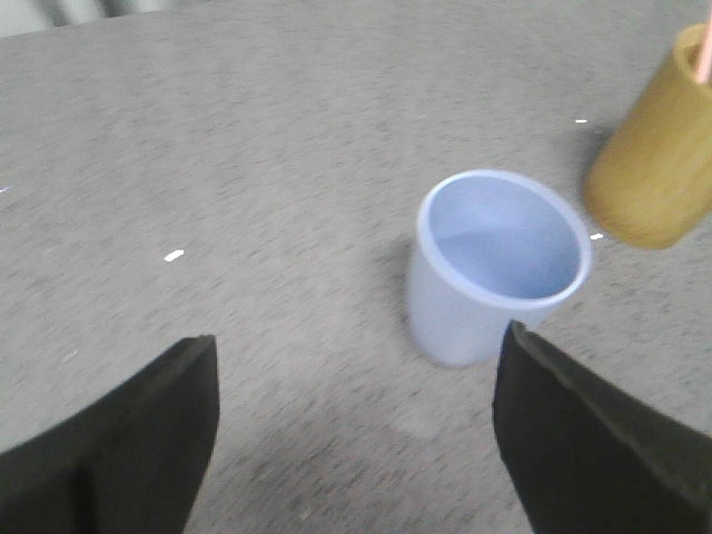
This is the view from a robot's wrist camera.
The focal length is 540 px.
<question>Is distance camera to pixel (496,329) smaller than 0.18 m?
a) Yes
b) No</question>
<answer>b</answer>
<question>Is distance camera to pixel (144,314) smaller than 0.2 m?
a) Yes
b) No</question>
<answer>b</answer>
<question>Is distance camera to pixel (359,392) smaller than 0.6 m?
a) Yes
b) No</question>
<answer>a</answer>
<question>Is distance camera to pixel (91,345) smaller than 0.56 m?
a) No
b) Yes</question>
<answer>b</answer>
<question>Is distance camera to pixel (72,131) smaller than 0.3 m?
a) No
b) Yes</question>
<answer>a</answer>
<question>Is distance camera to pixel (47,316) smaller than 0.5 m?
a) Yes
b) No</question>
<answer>a</answer>
